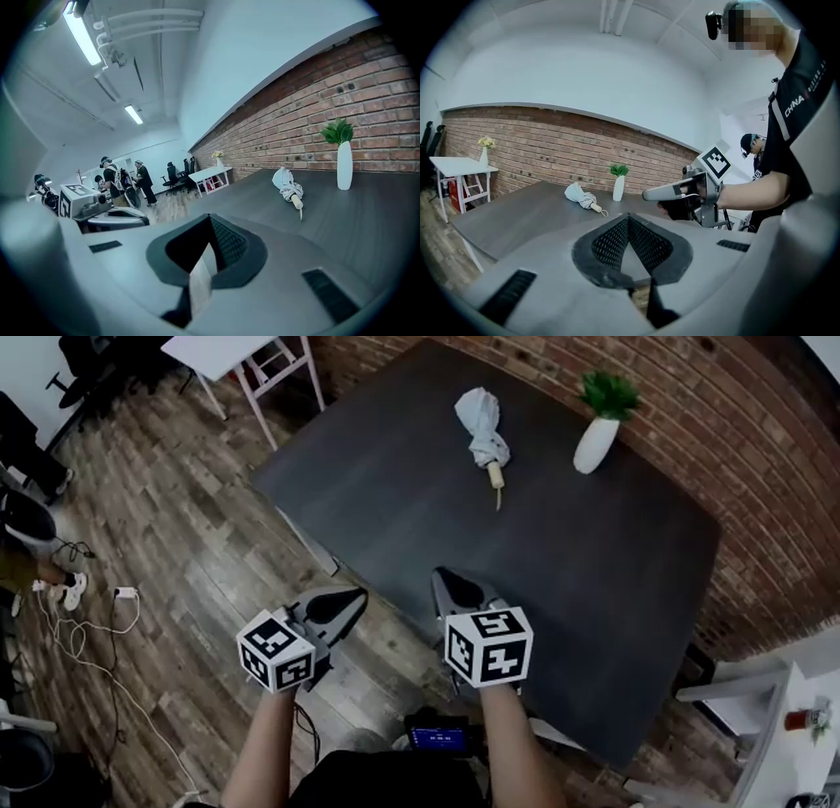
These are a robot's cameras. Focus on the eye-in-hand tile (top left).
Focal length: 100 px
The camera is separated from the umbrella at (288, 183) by 0.367m.
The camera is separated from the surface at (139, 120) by 2.940m.
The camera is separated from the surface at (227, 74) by 0.756m.
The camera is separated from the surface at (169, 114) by 3.776m.
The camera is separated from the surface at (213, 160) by 2.156m.
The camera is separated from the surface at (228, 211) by 0.476m.
